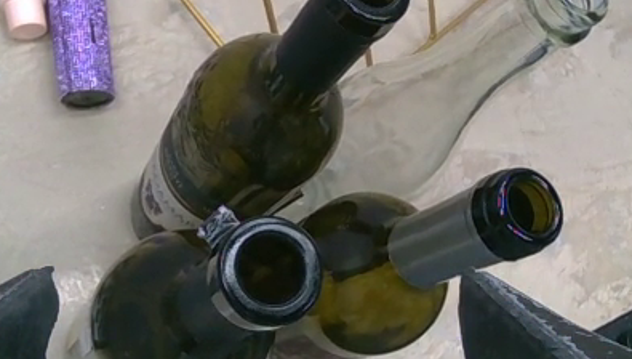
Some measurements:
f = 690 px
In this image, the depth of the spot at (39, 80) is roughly 464 millimetres.
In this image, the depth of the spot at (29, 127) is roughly 452 millimetres.
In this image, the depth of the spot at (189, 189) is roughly 337 millimetres.
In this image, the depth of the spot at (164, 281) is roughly 247 millimetres.
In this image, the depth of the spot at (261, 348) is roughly 265 millimetres.
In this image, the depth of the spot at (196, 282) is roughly 207 millimetres.
